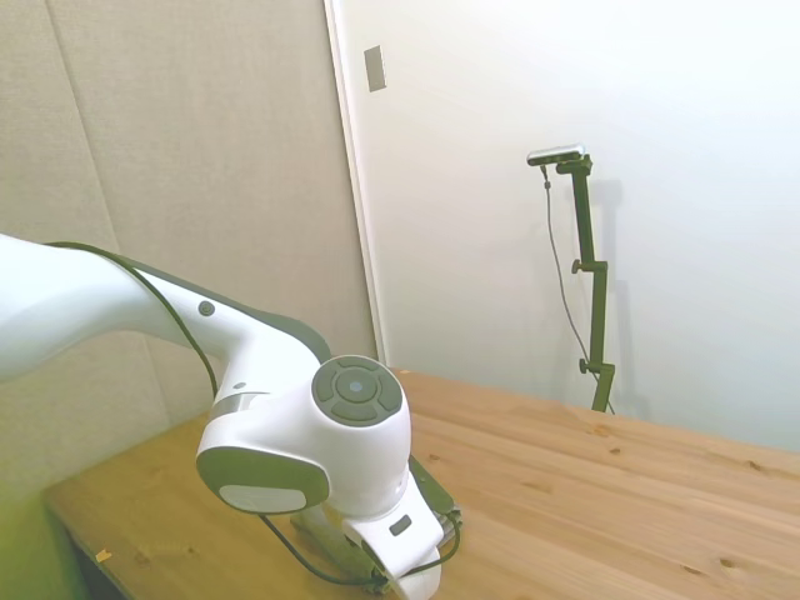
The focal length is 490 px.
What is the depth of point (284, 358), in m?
0.442
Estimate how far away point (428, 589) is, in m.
0.466
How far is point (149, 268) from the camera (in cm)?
41.6
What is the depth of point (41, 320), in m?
0.319
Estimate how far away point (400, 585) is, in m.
0.443
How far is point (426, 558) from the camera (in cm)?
45.5
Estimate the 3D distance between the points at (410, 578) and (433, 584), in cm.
3.9
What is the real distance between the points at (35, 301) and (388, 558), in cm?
33.7
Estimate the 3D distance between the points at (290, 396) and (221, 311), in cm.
11.5
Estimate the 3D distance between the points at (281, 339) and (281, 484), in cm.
13.4
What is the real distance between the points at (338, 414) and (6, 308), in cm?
22.0
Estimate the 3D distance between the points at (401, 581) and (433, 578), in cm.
3.8
